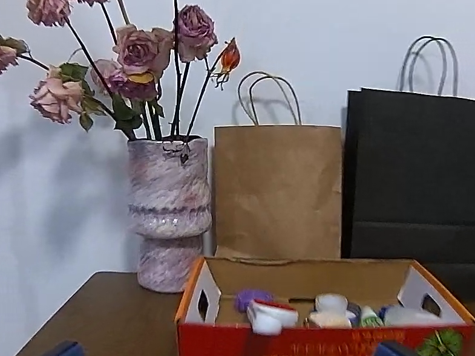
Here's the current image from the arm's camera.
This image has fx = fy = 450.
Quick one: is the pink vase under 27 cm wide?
yes

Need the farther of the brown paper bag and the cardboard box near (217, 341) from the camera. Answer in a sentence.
The brown paper bag is farther.

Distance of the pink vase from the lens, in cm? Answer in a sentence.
I'd estimate 65.8 cm.

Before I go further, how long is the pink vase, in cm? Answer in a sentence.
It measures roughly 23.4 cm.

